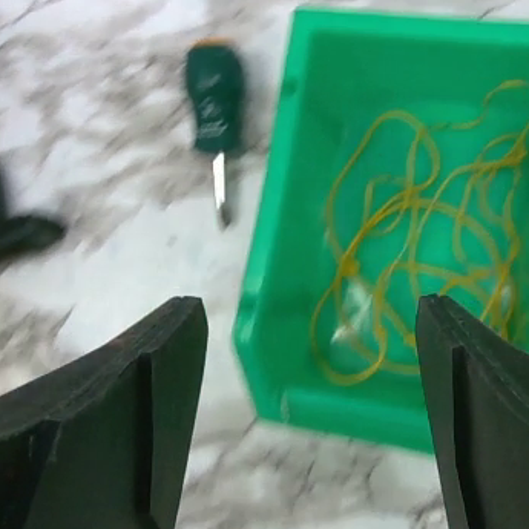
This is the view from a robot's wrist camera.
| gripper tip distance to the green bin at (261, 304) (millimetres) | 92 |
